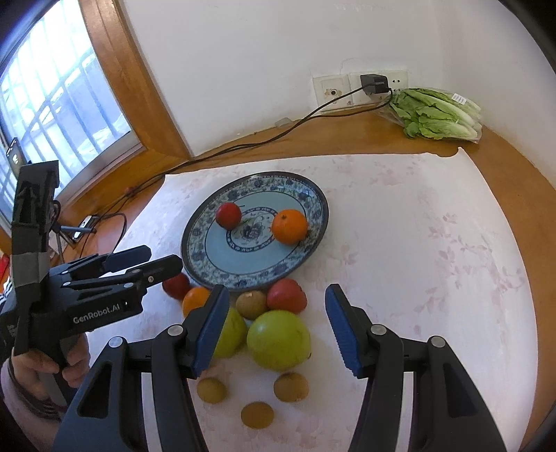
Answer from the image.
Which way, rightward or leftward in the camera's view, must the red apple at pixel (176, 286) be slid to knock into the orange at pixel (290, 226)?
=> Rightward.
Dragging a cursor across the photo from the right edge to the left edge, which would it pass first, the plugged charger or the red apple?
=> The plugged charger.
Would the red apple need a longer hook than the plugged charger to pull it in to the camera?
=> No.
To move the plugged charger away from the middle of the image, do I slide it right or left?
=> Right.
